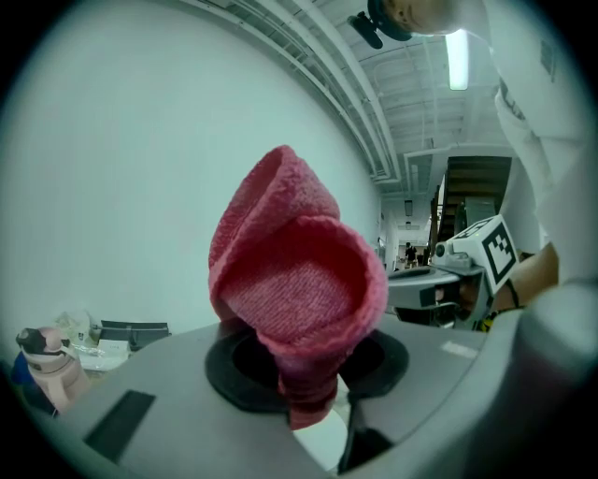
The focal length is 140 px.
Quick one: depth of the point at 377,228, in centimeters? About 282.7 centimeters.
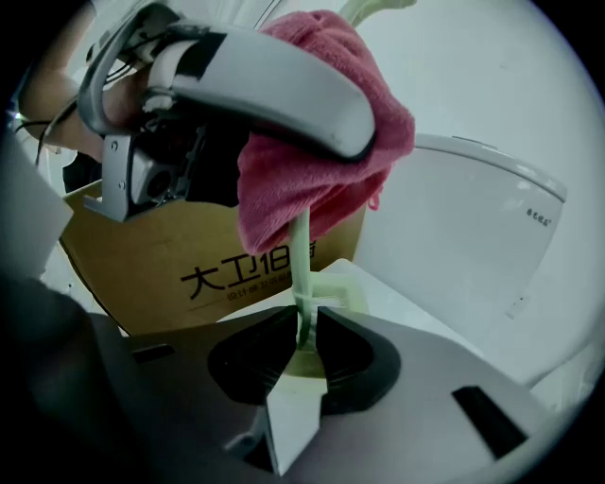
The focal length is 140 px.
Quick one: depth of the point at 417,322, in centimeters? About 20.2 centimeters.
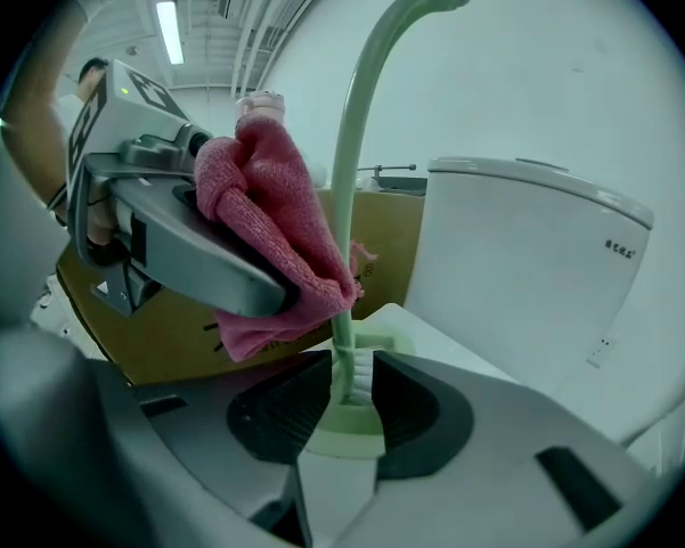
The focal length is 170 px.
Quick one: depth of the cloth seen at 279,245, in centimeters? About 8.2 centimeters.
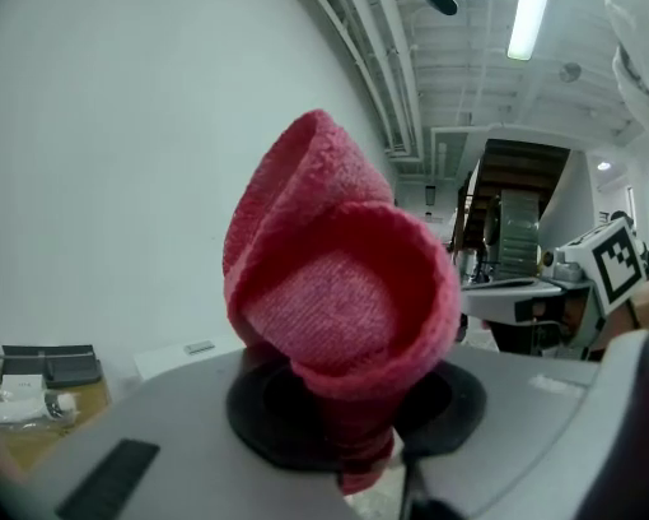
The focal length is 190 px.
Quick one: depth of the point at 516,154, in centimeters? About 165.6 centimeters.
